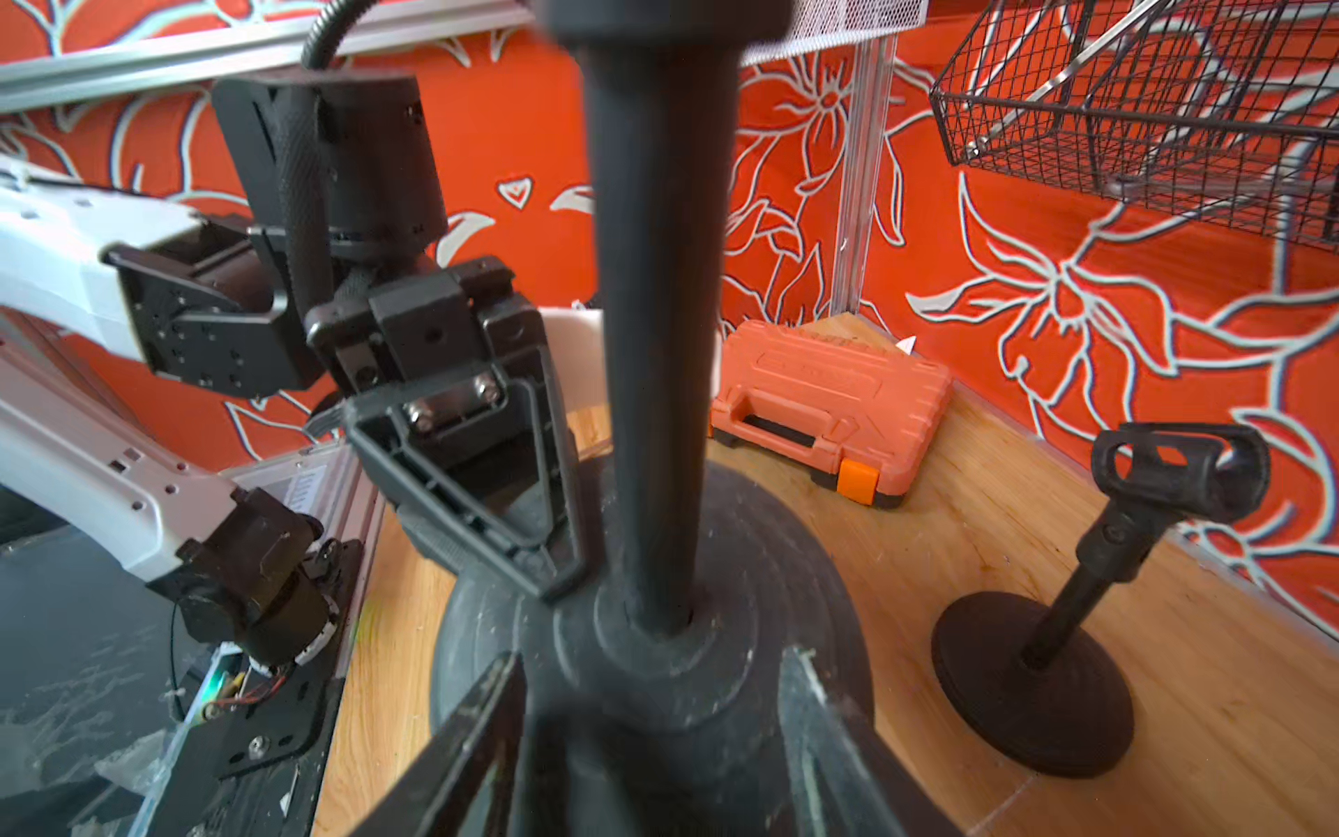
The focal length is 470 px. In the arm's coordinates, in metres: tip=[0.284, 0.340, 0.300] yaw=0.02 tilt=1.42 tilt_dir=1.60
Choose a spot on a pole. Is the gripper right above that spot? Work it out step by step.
Pole: pixel (651, 327)
Spot straight below the gripper: (658, 675)
Error right in the picture: about 0.006 m
Error up in the picture: about 0.002 m
Picture right, in the arm's axes = (cos(yaw), sin(yaw)) = (cos(0.02), sin(0.02)) = (1.000, 0.020)
Picture up, in the arm's axes = (-sin(yaw), cos(yaw)) = (-0.020, 1.000)
Move = error right * picture right + error up * picture up = 0.006 * (1.000, 0.020) + 0.002 * (-0.020, 1.000) = (0.006, 0.002) m
Target = tip + move = (0.284, 0.340) + (0.006, 0.002) = (0.290, 0.342) m
Length of the move = sqrt(0.006^2 + 0.002^2) = 0.006 m
Lined up (within 0.02 m)? 0.006 < 0.02, so yes
